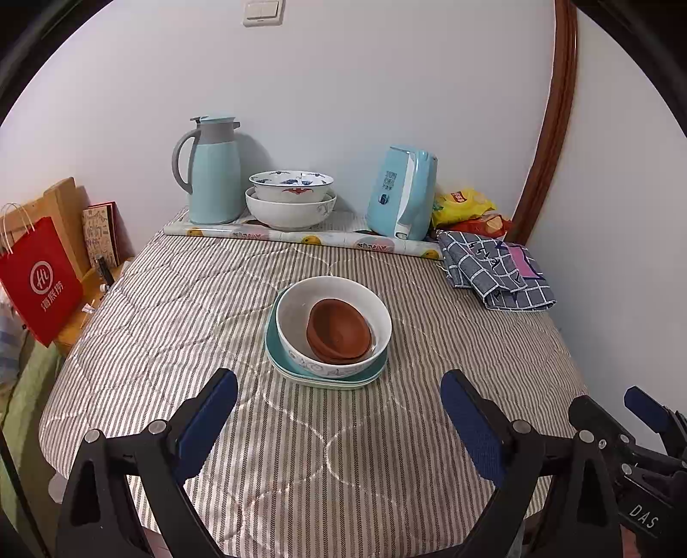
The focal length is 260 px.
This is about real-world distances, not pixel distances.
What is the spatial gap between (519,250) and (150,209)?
39.72 inches

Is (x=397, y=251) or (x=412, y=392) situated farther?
(x=397, y=251)

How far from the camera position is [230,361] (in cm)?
29.8

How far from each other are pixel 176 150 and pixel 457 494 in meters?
0.704

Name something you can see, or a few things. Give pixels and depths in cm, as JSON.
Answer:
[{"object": "white bowl", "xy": [333, 324], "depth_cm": 29.2}]

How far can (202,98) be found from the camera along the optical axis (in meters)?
0.433

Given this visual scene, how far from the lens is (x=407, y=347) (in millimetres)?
356

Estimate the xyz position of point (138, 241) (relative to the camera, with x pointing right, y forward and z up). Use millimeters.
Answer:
(-656, 661, 188)

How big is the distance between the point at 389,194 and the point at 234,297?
0.364 metres

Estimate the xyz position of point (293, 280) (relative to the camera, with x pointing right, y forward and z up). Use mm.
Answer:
(-75, 426, 29)

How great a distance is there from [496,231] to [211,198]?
24.72 inches

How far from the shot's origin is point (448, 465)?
23.1 cm

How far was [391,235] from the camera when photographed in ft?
1.787

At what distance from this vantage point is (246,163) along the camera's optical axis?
0.565 m

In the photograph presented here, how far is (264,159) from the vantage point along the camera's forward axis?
1.849ft

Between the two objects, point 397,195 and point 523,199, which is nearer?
point 397,195

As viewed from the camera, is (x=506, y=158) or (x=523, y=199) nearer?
(x=506, y=158)

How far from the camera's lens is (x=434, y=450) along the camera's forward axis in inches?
9.64
